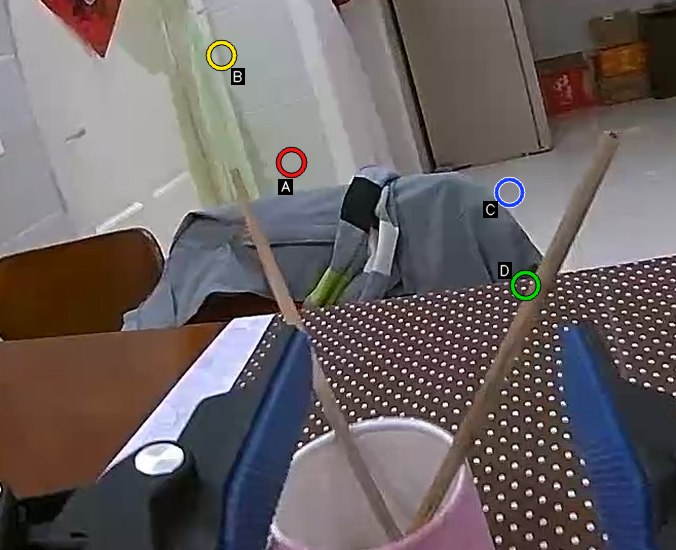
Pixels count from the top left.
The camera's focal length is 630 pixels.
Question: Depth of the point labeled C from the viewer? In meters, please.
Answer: 2.88 metres

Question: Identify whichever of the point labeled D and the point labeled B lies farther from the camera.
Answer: the point labeled B

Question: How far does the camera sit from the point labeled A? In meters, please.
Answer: 2.29 metres

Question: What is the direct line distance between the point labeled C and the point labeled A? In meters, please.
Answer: 1.13 metres

